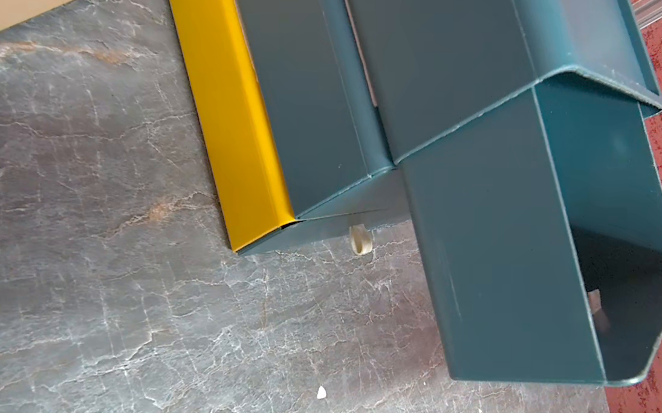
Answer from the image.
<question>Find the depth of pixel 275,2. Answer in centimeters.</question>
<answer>22.4 cm.</answer>
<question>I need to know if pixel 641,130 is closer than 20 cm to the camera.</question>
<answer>no</answer>
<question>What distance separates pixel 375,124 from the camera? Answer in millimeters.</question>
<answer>Roughly 184 mm.</answer>
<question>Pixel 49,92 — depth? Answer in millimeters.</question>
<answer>247 mm from the camera.</answer>
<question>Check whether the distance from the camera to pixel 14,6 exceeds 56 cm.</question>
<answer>no</answer>
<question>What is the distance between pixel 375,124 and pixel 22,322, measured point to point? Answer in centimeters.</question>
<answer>I'd say 19.6 cm.</answer>
